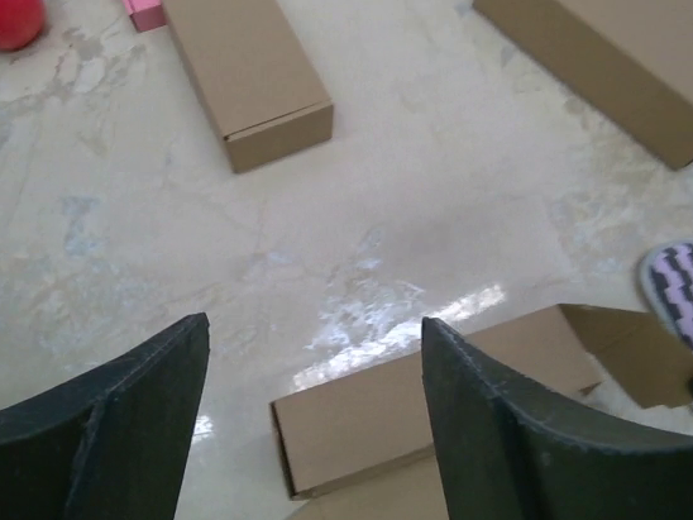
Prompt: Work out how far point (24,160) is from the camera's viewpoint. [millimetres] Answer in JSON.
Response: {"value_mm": 414}

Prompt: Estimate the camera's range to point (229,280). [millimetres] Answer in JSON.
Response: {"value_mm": 388}

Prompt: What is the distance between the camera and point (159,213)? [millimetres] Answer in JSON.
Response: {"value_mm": 404}

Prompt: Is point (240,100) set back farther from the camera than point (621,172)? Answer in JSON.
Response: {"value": false}

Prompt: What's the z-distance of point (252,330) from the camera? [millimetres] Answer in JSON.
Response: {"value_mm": 375}

